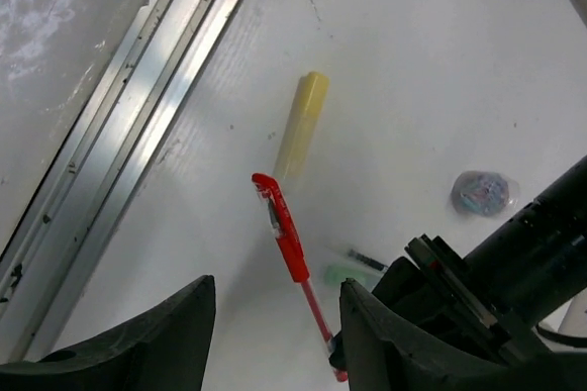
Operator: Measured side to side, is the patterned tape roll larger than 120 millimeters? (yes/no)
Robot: No
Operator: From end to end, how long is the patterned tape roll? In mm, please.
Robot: ~77 millimeters
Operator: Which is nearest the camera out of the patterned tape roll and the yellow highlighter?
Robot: The yellow highlighter
